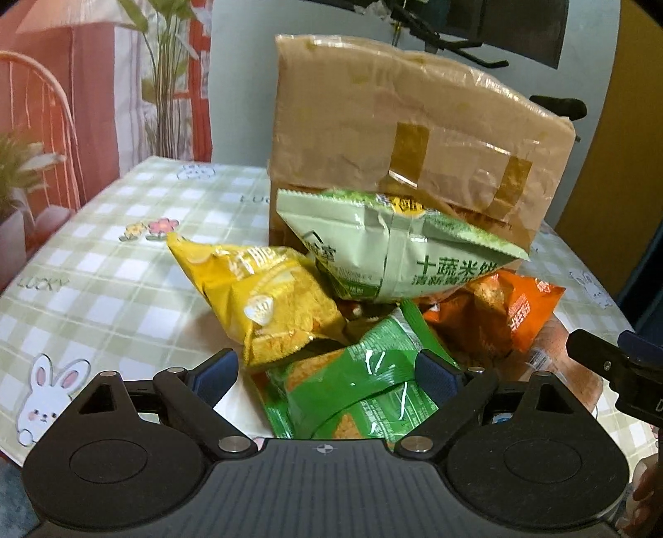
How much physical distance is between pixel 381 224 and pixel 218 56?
1.12 metres

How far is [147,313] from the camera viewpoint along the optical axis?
0.25m

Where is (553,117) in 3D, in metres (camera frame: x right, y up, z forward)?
(0.212, 0.150, 0.200)

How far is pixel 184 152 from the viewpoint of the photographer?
700mm

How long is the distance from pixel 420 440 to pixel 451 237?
0.14 m

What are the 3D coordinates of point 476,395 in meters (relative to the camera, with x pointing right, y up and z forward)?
(0.044, -0.034, 0.078)

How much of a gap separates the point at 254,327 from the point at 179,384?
0.08 meters

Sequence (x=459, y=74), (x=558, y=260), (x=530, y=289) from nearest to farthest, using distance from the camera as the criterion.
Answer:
(x=459, y=74) → (x=530, y=289) → (x=558, y=260)

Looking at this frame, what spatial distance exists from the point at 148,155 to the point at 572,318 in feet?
2.75

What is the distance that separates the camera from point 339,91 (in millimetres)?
213

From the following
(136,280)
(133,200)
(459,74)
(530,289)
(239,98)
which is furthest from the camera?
(239,98)

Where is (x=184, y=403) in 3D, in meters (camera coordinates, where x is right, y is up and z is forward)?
(-0.038, -0.034, 0.073)

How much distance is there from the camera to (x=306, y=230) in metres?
0.18

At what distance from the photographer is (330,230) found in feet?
0.58

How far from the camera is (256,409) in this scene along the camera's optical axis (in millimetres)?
200

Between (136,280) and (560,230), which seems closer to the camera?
(136,280)

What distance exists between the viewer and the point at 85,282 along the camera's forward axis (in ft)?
0.85

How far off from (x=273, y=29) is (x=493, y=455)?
4.543 feet

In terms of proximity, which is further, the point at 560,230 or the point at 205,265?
the point at 560,230

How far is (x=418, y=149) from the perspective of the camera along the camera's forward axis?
238 millimetres

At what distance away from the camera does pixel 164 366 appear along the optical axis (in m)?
0.21

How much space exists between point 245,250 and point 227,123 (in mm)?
1110

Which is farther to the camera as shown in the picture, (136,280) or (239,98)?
(239,98)
